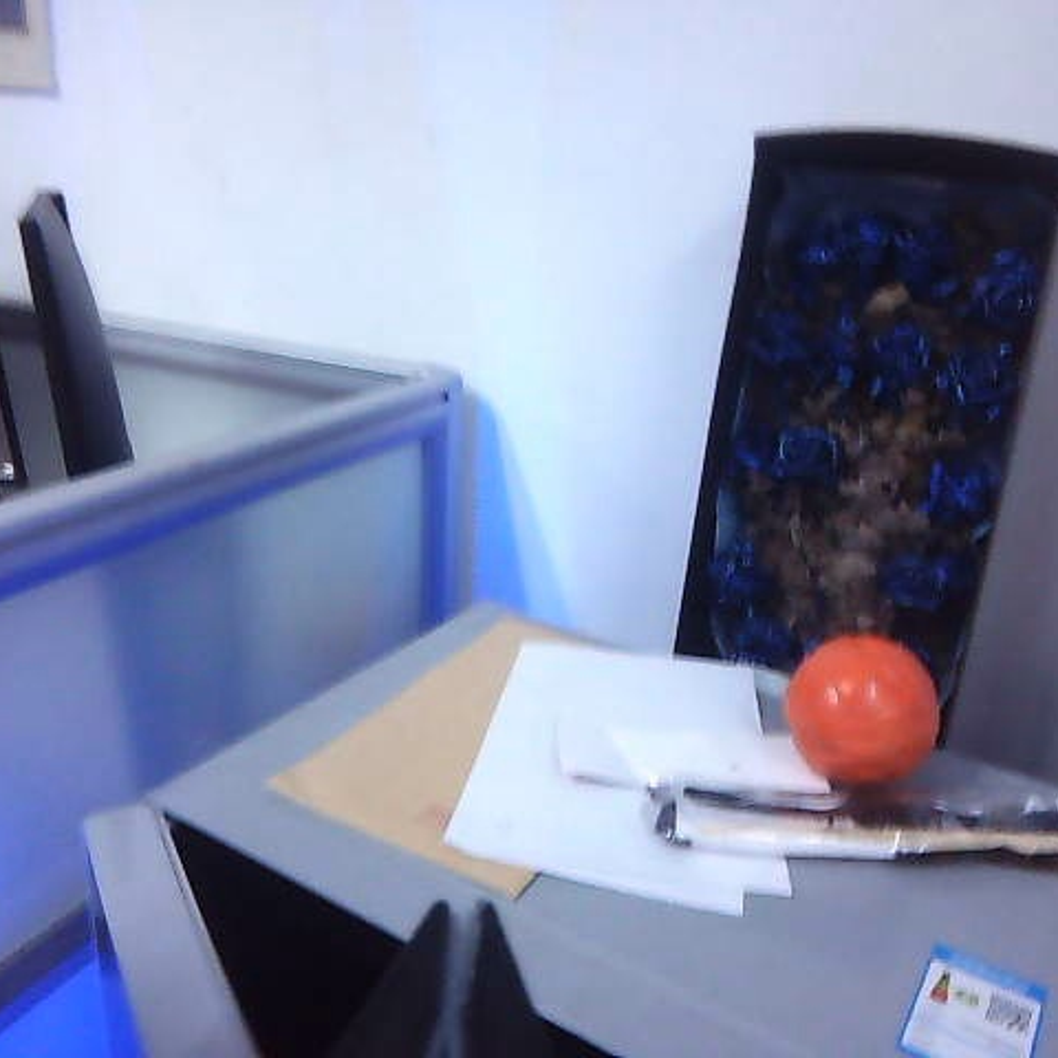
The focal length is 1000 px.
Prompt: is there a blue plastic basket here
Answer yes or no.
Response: No.

